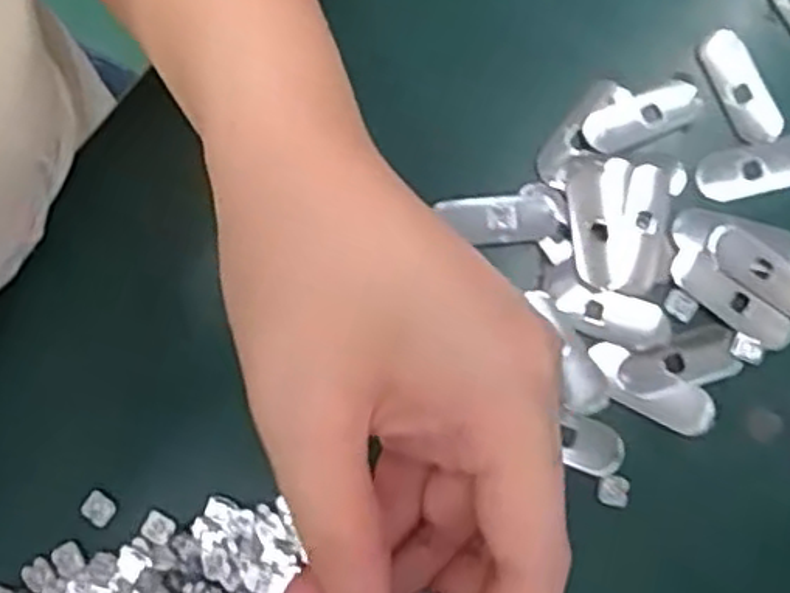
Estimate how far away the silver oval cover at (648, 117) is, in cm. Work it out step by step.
Endpoints: (581, 138), (698, 90)
True size ~ 5.1 cm
Apparent size = sqrt((698 - 581)**2 + (138 - 90)**2) = 126 px
Focal length ~ 890 px
Depth = focal length * true size / apparent size = 890 * 5.1 / 126 = 36.0 cm
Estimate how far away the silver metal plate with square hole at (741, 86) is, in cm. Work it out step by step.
Endpoints: (713, 32), (770, 142)
True size ~ 5.1 cm
Apparent size = sqrt((770 - 713)**2 + (142 - 32)**2) = 124 px
Depth = focal length * true size / apparent size = 890 * 5.1 / 124 = 36.6 cm
